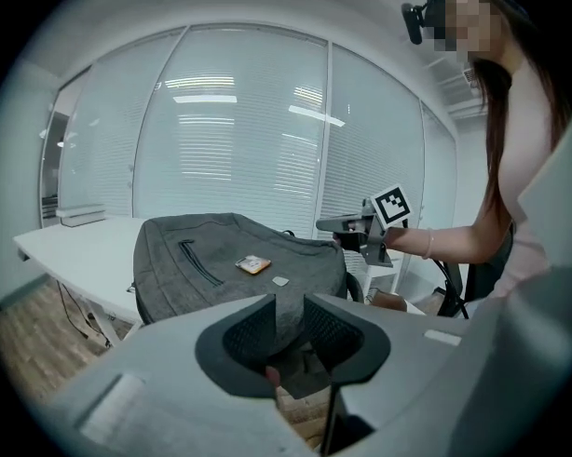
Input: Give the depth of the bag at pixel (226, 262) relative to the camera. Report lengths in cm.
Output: 26.3
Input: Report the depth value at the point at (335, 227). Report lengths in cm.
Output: 28.2
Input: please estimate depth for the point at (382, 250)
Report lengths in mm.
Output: 253
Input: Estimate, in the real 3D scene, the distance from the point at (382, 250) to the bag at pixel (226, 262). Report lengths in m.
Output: 0.316
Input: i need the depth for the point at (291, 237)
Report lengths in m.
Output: 0.360
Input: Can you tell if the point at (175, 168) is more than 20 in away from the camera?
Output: Yes
